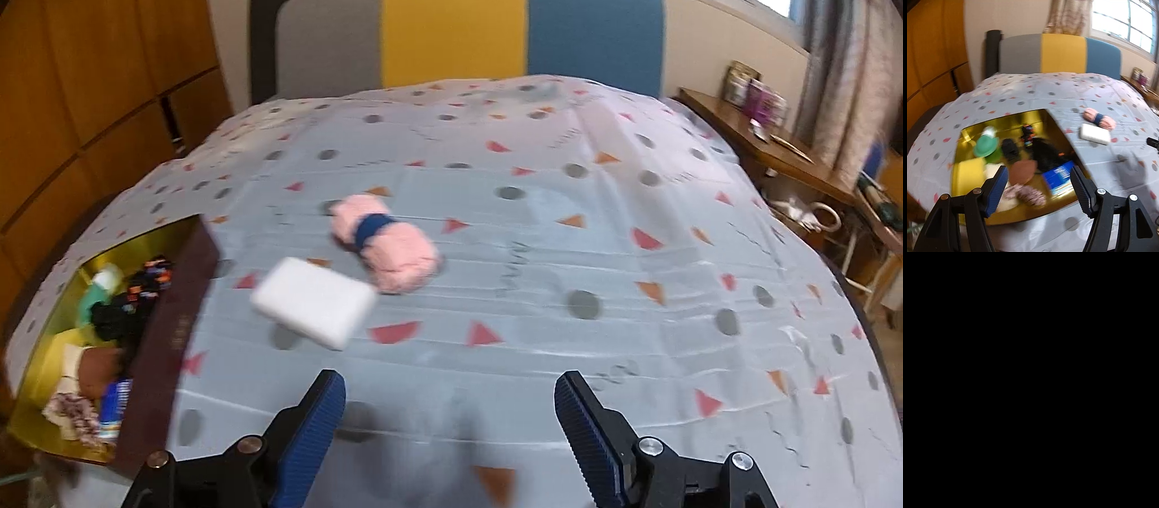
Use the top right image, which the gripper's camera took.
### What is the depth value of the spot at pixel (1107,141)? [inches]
12.1

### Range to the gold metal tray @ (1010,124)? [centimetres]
37.1

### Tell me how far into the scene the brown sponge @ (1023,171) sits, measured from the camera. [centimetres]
22.9

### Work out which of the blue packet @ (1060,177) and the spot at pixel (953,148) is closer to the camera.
blue packet @ (1060,177)

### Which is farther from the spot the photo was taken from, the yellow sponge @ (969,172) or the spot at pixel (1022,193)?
yellow sponge @ (969,172)

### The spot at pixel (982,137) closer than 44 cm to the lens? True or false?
true

